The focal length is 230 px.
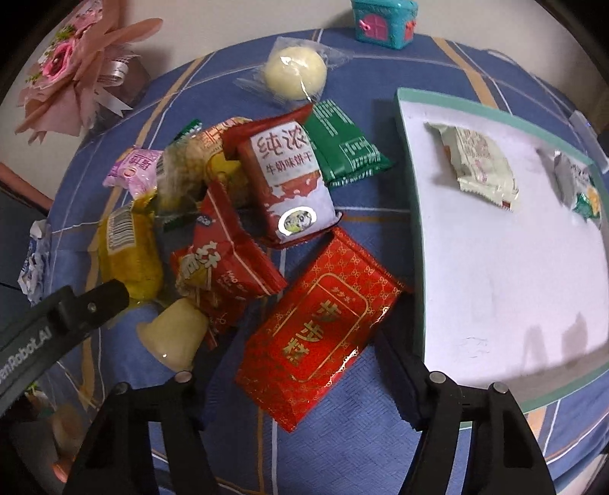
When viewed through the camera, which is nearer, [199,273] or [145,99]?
[199,273]

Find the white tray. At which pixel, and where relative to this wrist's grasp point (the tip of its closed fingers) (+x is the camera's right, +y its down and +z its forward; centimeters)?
(495, 266), offset (12.6, -3.8, -0.8)

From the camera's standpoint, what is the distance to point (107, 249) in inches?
4.76

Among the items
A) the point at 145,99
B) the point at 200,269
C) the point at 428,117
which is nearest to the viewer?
the point at 200,269

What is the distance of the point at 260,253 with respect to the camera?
0.108m

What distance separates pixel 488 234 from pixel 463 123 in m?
0.105

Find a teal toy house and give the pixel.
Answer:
(384, 19)

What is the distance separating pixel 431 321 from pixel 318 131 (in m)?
0.143

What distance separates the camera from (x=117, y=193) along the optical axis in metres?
0.204

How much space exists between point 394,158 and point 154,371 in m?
0.249

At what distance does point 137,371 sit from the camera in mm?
147

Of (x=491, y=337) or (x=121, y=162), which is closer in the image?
(x=491, y=337)

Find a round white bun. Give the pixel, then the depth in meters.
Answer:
[295,74], 0.149 meters

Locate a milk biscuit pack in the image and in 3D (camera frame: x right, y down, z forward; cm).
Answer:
(292, 182), at (-0.9, -4.7, 12.1)

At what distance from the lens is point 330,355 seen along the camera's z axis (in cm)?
12.1

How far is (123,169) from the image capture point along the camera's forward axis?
16.1 centimetres

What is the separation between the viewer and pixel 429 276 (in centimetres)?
13.0

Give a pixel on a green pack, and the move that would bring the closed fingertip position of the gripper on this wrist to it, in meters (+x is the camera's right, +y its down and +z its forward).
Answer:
[346,147], offset (0.023, -0.113, 0.005)

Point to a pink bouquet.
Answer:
(77, 75)

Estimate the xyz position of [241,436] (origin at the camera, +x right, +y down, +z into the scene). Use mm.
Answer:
(-45, 114, 123)

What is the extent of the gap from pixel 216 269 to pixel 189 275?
0.017 metres

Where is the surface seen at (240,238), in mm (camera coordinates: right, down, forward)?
(-32, -14, 108)

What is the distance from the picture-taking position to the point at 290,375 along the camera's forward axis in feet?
0.394
